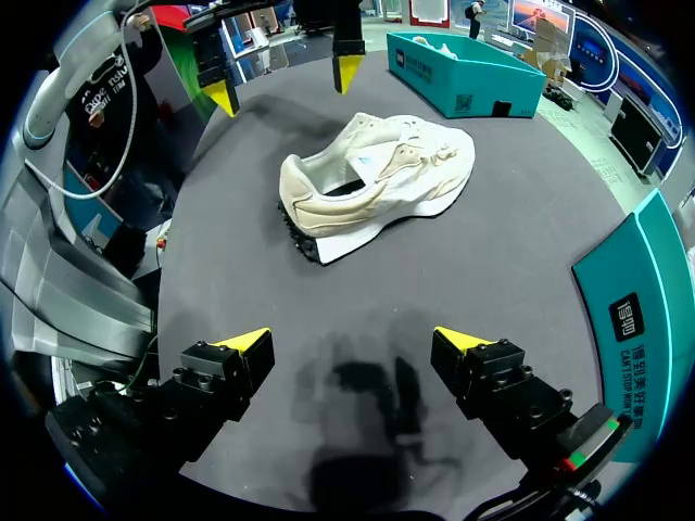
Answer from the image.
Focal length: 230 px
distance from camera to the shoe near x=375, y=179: 212mm
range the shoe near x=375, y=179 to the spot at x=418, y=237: 102mm
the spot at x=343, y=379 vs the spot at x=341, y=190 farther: the spot at x=341, y=190
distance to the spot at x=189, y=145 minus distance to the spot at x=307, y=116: 1699mm
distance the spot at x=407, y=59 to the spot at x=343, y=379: 674mm
